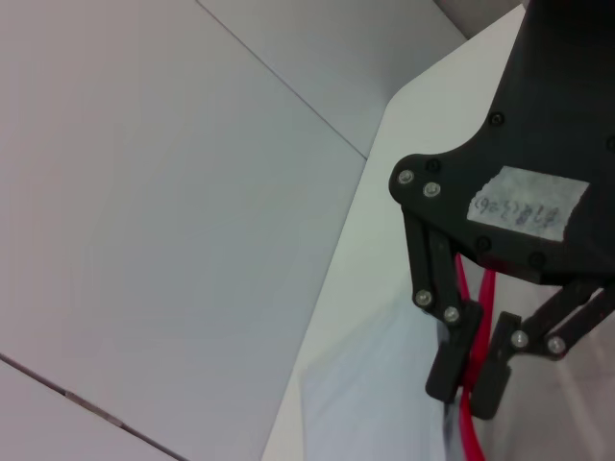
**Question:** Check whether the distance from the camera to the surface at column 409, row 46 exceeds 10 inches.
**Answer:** Yes

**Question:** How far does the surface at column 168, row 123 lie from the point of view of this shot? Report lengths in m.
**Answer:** Roughly 0.518 meters

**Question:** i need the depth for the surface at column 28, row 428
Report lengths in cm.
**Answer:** Roughly 39.0 centimeters

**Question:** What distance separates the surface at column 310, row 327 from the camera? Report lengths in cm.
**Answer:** Roughly 57.7 centimeters

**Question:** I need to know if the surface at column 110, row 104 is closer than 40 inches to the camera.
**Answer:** Yes

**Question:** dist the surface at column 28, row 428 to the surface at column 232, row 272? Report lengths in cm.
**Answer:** Roughly 20.5 centimeters

